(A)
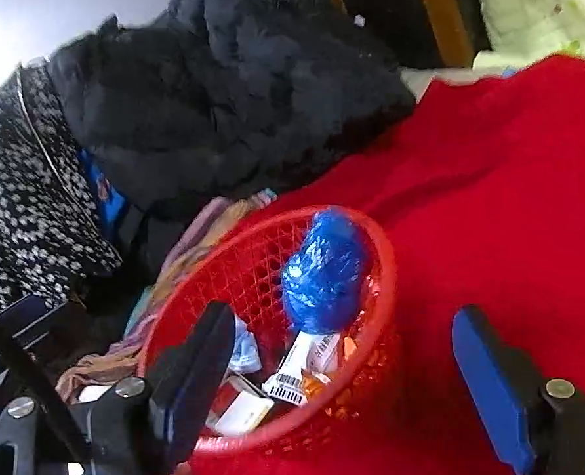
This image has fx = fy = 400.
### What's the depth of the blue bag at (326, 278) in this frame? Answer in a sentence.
The range from the camera to the blue bag at (326, 278) is 0.304 metres.

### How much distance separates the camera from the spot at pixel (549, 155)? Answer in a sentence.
The range from the camera to the spot at pixel (549, 155) is 0.490 metres.

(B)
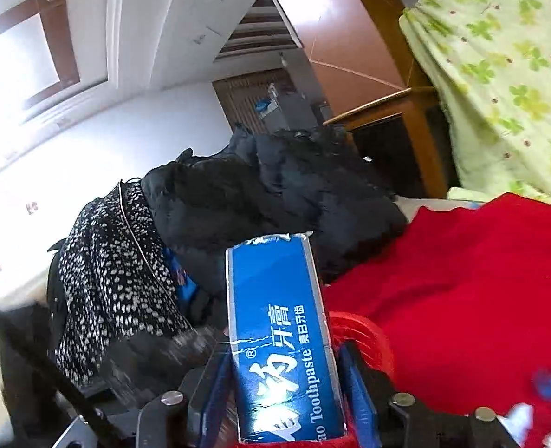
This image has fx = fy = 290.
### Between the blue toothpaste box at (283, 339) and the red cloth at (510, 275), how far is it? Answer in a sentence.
The estimated distance from the blue toothpaste box at (283, 339) to the red cloth at (510, 275) is 0.551 metres.

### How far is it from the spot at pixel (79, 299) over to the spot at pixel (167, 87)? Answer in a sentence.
The direct distance between the spot at pixel (79, 299) and the spot at pixel (167, 87) works out to 4.437 metres.

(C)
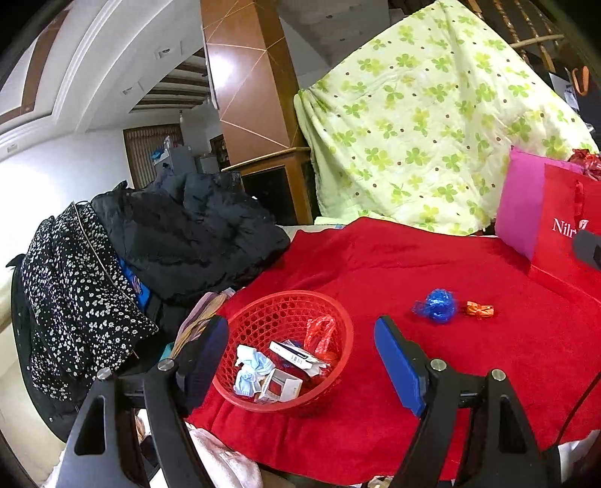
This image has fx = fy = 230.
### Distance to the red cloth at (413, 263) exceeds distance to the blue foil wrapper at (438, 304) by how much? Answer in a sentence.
The red cloth at (413, 263) sits deeper in the scene than the blue foil wrapper at (438, 304), by 0.286 metres.

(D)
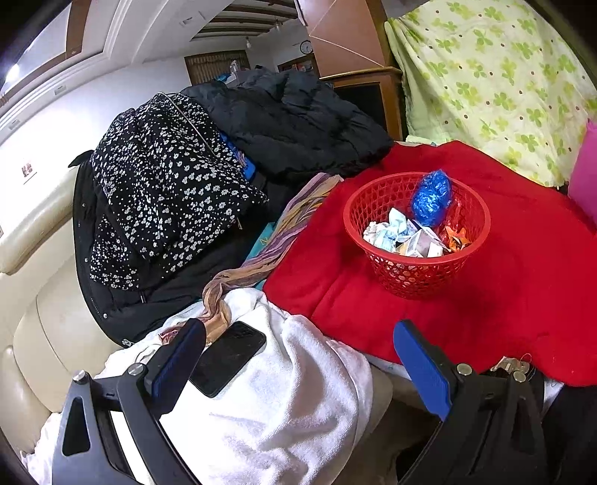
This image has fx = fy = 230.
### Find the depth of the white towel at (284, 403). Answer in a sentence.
The range from the camera to the white towel at (284, 403) is 0.254 metres.

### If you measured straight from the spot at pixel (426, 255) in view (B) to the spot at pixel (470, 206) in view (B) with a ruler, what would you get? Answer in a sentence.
Taking depth into account, the spot at pixel (426, 255) in view (B) and the spot at pixel (470, 206) in view (B) are 0.223 metres apart.

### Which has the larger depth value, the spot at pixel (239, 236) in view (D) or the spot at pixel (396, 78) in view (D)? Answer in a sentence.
From the camera's viewpoint, the farther of the spot at pixel (239, 236) in view (D) and the spot at pixel (396, 78) in view (D) is the spot at pixel (396, 78) in view (D).

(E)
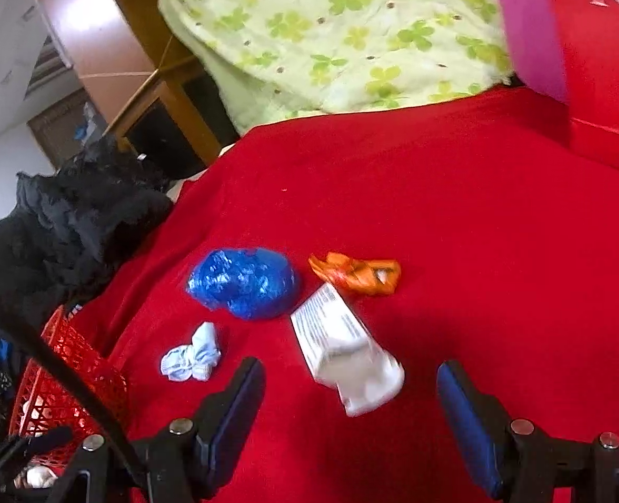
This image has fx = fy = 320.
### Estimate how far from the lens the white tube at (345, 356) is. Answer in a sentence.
The white tube at (345, 356) is at a depth of 0.178 metres.

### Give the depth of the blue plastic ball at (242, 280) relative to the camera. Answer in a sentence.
From the viewpoint of this photo, the blue plastic ball at (242, 280) is 0.277 metres away.

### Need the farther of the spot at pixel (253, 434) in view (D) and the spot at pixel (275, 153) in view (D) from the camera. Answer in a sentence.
Checking the spot at pixel (253, 434) in view (D) against the spot at pixel (275, 153) in view (D), the farther from the camera turns out to be the spot at pixel (275, 153) in view (D).

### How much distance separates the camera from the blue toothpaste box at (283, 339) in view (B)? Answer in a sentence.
As far as I can tell, the blue toothpaste box at (283, 339) in view (B) is 0.102 metres from the camera.

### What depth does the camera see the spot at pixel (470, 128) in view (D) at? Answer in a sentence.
The estimated depth of the spot at pixel (470, 128) in view (D) from the camera is 0.684 metres.

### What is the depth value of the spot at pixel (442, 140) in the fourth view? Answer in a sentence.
In camera coordinates, the spot at pixel (442, 140) in the fourth view has a depth of 0.889 metres.

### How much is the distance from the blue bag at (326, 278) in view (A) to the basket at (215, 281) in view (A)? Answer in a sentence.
The actual distance between the blue bag at (326, 278) in view (A) and the basket at (215, 281) in view (A) is close to 0.150 metres.

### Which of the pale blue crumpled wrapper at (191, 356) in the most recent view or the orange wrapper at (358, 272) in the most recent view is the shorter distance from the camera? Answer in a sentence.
Between the orange wrapper at (358, 272) in the most recent view and the pale blue crumpled wrapper at (191, 356) in the most recent view, the nearer to the camera turns out to be the orange wrapper.

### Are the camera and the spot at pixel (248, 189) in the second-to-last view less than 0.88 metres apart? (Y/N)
Y

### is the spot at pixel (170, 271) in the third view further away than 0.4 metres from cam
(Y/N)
Y

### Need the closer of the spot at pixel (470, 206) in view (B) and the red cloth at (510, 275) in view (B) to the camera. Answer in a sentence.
Looking at the spot at pixel (470, 206) in view (B) and the red cloth at (510, 275) in view (B), what sits nearer the lens is the red cloth at (510, 275) in view (B).

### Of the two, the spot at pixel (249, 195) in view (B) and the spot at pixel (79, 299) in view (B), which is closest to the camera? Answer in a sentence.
The spot at pixel (249, 195) in view (B) and the spot at pixel (79, 299) in view (B) differ in depth, and the closer of them is the spot at pixel (79, 299) in view (B).

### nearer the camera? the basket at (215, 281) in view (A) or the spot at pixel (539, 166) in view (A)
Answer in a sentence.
Depth-wise, of the basket at (215, 281) in view (A) and the spot at pixel (539, 166) in view (A), the nearer is the basket at (215, 281) in view (A).

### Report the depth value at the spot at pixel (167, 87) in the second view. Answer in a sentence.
The spot at pixel (167, 87) in the second view has a depth from the camera of 4.047 metres.

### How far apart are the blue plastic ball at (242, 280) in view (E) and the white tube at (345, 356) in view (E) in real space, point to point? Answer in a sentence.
The white tube at (345, 356) in view (E) lies at a distance from the blue plastic ball at (242, 280) in view (E) of about 0.131 metres.

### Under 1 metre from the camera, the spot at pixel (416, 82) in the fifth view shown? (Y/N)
Y

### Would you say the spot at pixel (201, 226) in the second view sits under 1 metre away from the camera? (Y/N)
Y

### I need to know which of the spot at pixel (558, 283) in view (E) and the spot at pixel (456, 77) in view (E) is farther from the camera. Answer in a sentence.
Ranking the spot at pixel (558, 283) in view (E) and the spot at pixel (456, 77) in view (E) by depth, the farther comes out as the spot at pixel (456, 77) in view (E).

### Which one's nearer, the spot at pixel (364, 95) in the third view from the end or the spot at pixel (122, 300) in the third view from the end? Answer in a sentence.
Looking at the spot at pixel (364, 95) in the third view from the end and the spot at pixel (122, 300) in the third view from the end, the camera sits closer to the spot at pixel (122, 300) in the third view from the end.

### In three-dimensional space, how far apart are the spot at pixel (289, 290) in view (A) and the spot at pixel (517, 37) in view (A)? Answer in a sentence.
The actual distance between the spot at pixel (289, 290) in view (A) and the spot at pixel (517, 37) in view (A) is close to 0.952 metres.

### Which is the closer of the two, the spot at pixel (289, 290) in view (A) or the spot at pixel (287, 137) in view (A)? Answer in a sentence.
Of the spot at pixel (289, 290) in view (A) and the spot at pixel (287, 137) in view (A), the one in front from the camera's view is the spot at pixel (289, 290) in view (A).

